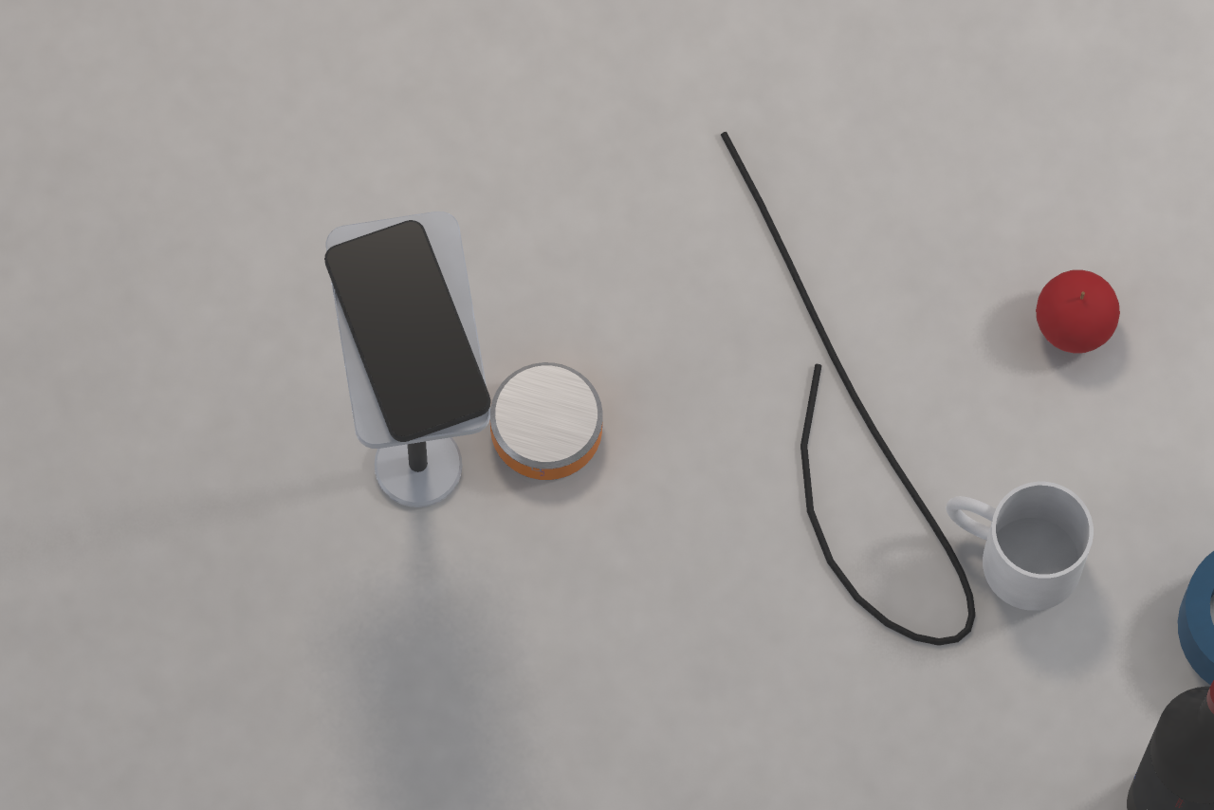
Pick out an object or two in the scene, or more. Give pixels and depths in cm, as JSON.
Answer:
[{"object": "can", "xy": [546, 421], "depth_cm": 365.9}, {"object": "phone", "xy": [407, 331], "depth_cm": 338.8}]

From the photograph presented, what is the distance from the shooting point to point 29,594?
3.646 metres

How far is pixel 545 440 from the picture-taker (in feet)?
11.988

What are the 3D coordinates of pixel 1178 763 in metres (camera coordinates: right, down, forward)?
(0.400, 0.251, 3.407)

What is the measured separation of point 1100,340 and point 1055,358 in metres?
0.048

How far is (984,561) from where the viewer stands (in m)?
3.646

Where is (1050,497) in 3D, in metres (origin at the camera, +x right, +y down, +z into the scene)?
(0.330, 0.069, 3.622)

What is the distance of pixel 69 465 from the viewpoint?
368.0cm

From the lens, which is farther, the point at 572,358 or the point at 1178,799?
the point at 572,358

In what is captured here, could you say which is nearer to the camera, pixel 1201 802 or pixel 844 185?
pixel 1201 802

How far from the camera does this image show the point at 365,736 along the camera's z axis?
3612 mm

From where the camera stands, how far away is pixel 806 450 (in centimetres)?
368.6

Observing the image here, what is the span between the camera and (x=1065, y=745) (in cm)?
361.6

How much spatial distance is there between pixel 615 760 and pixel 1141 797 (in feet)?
1.279

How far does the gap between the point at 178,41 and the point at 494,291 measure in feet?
1.061

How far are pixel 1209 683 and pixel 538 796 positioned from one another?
1.666ft

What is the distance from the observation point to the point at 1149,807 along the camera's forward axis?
3.521m
